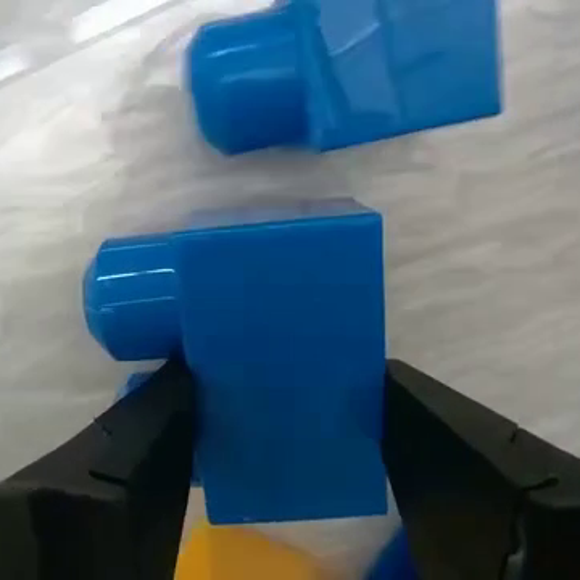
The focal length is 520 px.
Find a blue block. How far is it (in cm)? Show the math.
Location: (326, 74)
Edges: (189, 79), (498, 68)
Span in pixels = √((498 − 189)² + (79 − 68)²) = 309 px
Actual span ≈ 5.9 cm
Depth = focal length × actual span ÷ span in pixels = 520 × 5.9 ÷ 309 = 9.9 cm
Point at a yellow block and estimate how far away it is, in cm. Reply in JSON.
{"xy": [229, 553], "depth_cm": 16.2}
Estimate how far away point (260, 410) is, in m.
0.098
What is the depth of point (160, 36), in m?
0.124
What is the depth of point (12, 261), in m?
0.134
